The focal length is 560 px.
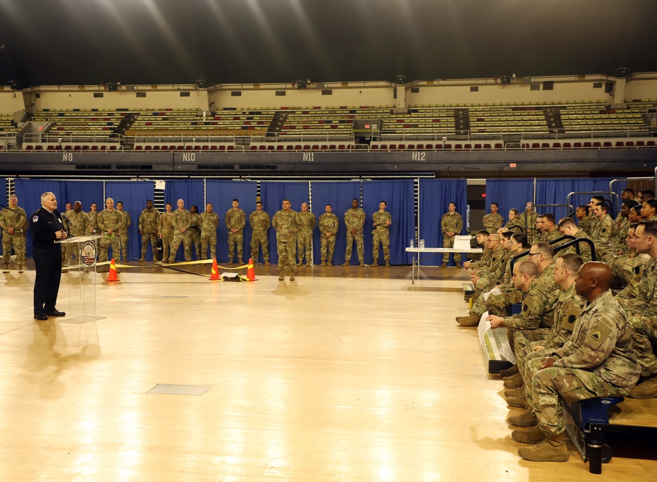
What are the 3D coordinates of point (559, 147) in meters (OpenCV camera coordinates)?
(7.36, -2.97, 17.89)

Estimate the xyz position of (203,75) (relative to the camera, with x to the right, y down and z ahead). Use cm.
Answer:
(-533, -705, 2392)

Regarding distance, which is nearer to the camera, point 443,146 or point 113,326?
point 113,326

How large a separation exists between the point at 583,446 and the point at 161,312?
6136 millimetres

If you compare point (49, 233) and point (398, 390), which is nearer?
point (398, 390)

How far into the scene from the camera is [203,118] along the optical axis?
23875mm

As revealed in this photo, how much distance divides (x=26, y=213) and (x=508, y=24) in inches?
716

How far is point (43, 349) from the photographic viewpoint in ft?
19.6

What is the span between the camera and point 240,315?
25.7 ft

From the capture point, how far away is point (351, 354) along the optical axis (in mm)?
5785

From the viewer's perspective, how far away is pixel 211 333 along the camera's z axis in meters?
6.76

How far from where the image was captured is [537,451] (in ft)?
10.9

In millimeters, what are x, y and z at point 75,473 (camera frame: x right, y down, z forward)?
(-1424, 1308, 3158)

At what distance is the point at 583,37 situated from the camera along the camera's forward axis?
70.6ft

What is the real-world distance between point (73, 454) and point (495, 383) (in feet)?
10.9

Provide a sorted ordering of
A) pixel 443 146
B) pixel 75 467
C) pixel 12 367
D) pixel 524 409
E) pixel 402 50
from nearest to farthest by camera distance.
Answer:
pixel 75 467 < pixel 524 409 < pixel 12 367 < pixel 443 146 < pixel 402 50

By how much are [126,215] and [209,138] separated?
22.4ft

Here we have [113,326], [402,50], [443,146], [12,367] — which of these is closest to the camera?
[12,367]

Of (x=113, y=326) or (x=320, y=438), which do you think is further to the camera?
(x=113, y=326)

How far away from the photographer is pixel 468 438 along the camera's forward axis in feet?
12.0

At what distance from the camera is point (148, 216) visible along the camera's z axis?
584 inches

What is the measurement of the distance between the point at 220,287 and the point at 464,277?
513 cm

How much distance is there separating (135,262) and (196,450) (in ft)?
40.7
